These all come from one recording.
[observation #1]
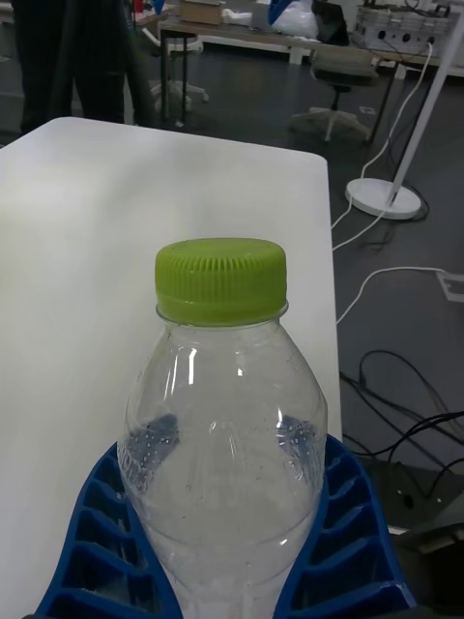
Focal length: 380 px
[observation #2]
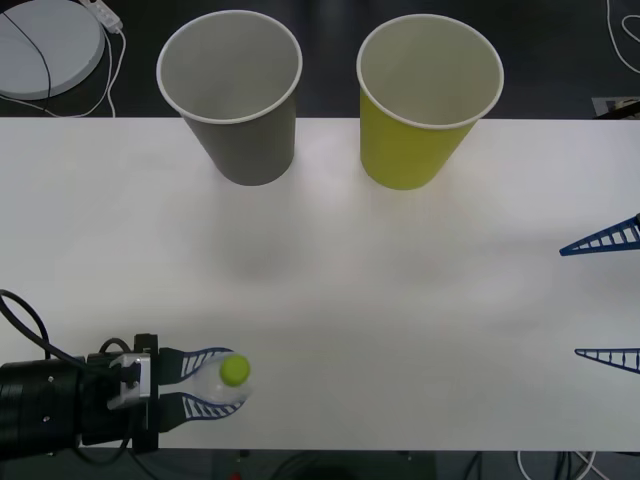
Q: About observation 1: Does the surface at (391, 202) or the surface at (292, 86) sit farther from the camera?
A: surface at (292, 86)
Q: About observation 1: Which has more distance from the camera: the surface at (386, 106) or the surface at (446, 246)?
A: surface at (386, 106)
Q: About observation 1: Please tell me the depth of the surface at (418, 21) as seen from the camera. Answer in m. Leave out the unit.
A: 2.12
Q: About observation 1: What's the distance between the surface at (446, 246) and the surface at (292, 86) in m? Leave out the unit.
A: 3.35
